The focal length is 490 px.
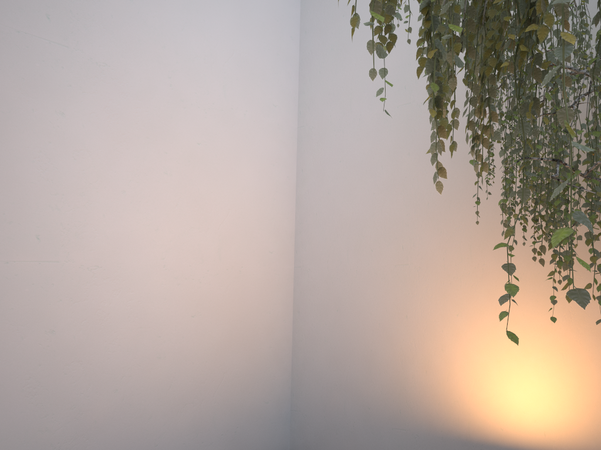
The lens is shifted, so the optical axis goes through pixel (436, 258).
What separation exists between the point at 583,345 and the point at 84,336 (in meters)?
2.11

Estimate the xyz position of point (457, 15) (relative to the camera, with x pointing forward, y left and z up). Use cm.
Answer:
(80, -2, 39)

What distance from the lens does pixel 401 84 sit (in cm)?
271

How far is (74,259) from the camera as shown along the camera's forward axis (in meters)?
2.03

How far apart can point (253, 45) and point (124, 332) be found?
1.70 m

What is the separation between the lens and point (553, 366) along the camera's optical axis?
2230 millimetres

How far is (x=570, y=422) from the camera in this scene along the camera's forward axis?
2.18 meters

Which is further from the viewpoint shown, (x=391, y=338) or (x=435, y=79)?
(x=391, y=338)

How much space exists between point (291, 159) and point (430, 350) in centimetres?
150

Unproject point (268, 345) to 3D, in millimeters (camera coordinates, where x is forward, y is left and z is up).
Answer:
(2886, 990, -514)

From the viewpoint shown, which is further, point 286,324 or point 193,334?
point 286,324

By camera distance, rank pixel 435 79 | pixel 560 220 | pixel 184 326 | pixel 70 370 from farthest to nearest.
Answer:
pixel 184 326
pixel 70 370
pixel 560 220
pixel 435 79

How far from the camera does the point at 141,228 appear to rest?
89.0 inches

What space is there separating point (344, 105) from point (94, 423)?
200 centimetres

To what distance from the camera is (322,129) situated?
299cm

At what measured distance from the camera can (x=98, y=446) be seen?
210cm

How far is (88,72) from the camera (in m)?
2.08

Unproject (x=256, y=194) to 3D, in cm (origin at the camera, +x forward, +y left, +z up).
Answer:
(282, 105, 37)

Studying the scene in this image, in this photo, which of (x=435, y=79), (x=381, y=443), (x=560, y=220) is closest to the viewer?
(x=435, y=79)

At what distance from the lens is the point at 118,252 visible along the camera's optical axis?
7.13 ft

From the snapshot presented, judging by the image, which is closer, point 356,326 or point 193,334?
point 193,334

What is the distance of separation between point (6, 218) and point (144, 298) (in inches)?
23.9

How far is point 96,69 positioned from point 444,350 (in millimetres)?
2019
